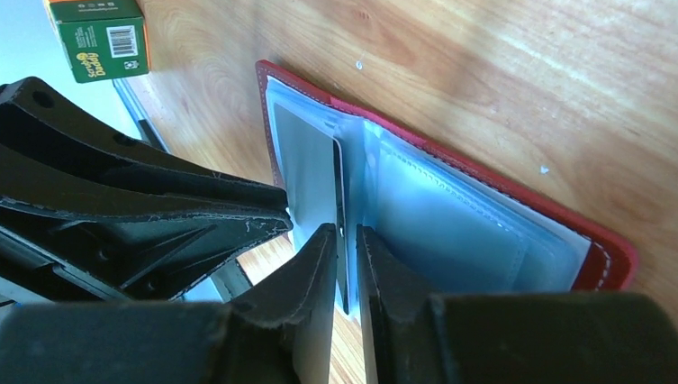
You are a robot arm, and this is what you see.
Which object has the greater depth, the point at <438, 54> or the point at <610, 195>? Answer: The point at <438, 54>.
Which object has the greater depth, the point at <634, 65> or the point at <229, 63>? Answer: The point at <229, 63>.
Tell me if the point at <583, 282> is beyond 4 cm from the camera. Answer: Yes.
